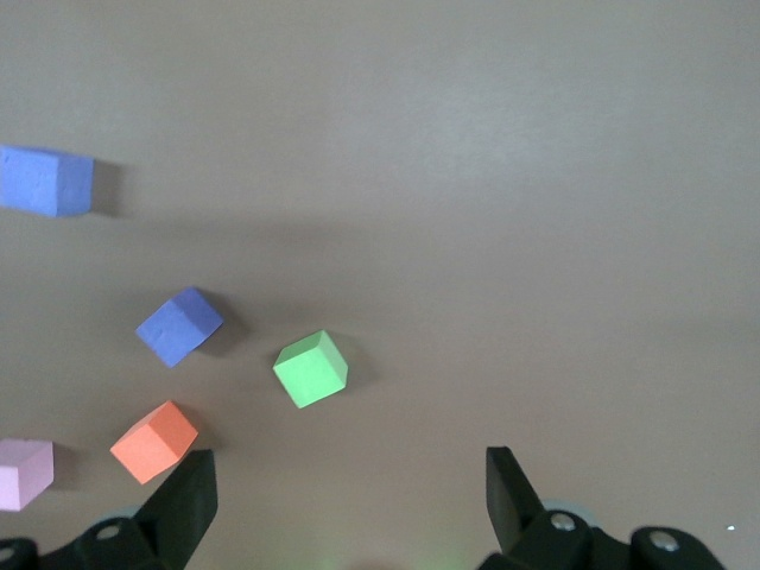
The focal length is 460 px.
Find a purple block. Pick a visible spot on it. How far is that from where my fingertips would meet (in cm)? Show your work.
Where the fingertips would meet: at (352, 454), depth ≈ 16.4 cm
Purple block: at (185, 320), depth ≈ 50.4 cm
Ahead = object depth - fingertip depth = 50.4 - 16.4 = 34.0 cm
Right of the fingertips ≈ -20.6 cm
Down from the fingertips ≈ -2.3 cm
Straight-line distance = sqrt(ahead^2 + right^2 + down^2) = sqrt(34.0^2 + (-20.6)^2 + (-2.3)^2) = 39.8 cm
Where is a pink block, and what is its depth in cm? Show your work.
Pixel: (25, 457)
Opposite edges: (26, 441), (26, 505)
Size in pixels = 505 - 441 = 64 px
Real size ≈ 7.9 cm
Distance = focal length * real size / size in pixels = 460 * 7.9 / 64 = 56.8 cm
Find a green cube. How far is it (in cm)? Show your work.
Pixel: (310, 367)
Opposite edges: (283, 383), (340, 355)
Size in pixels = sqrt((340 - 283)^2 + (383 - 355)^2) = 64 px
Real size ≈ 7.6 cm
Distance = focal length * real size / size in pixels = 460 * 7.6 / 64 = 54.6 cm
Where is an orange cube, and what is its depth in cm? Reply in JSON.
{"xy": [157, 442], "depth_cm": 53.4}
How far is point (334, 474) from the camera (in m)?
0.620
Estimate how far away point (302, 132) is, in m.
0.512
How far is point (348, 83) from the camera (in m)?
0.499
